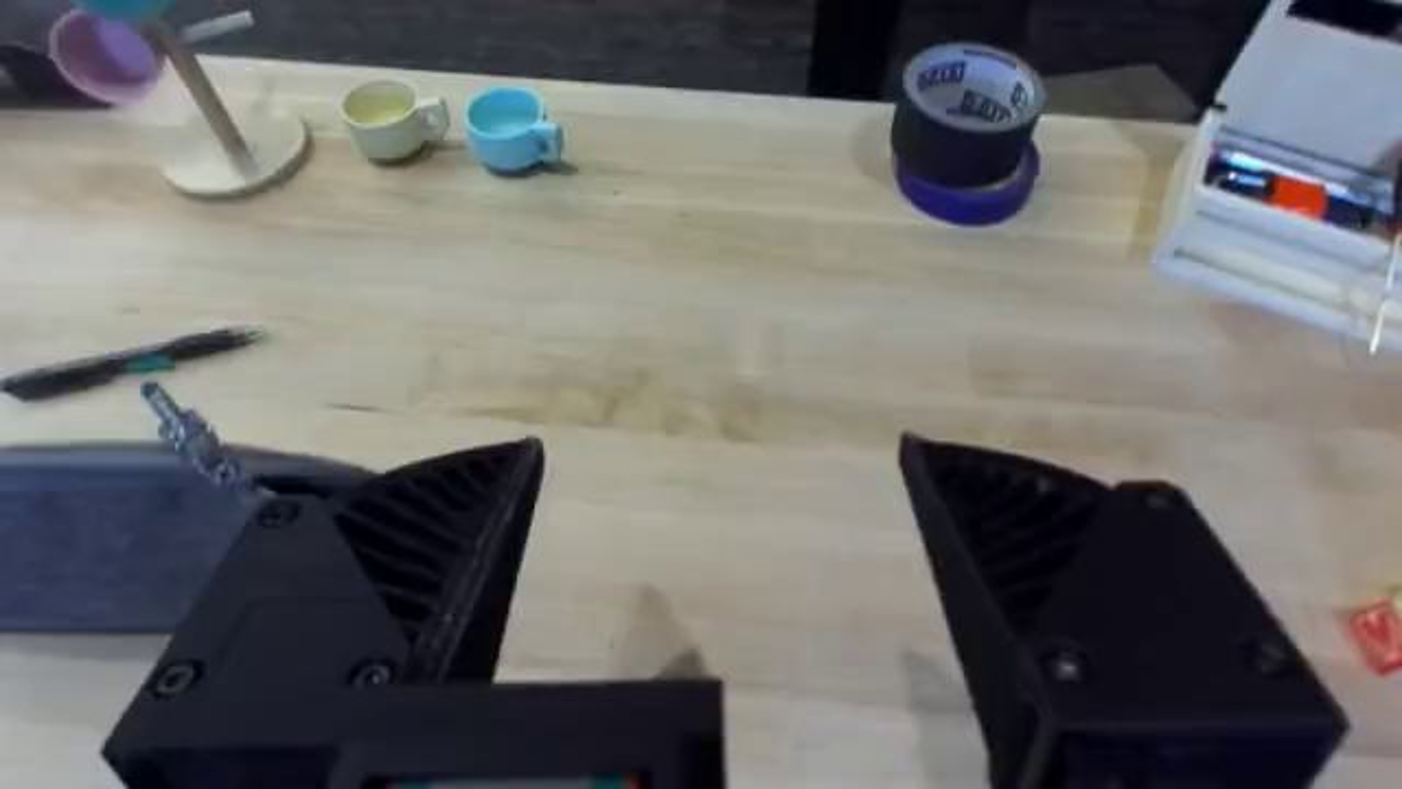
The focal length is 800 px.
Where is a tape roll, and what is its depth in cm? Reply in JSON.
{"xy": [971, 101], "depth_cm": 57.8}
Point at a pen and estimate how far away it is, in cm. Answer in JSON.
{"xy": [60, 380], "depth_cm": 47.2}
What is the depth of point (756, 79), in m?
2.055
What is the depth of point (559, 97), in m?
0.628
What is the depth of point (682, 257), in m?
0.539
